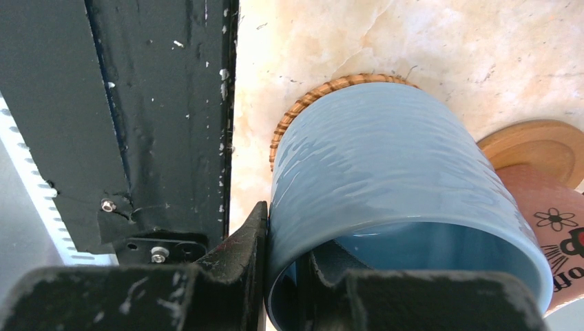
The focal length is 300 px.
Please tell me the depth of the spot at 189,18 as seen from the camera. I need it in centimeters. 13.8 centimeters.
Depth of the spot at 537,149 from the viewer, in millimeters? Close to 184 millimeters.
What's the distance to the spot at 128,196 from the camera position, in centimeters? Depth: 20.1 centimeters.
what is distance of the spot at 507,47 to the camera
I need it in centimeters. About 15.2 centimeters from the camera.
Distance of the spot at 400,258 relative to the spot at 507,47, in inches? I get 4.8 inches.
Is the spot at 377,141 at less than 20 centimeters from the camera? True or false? True.
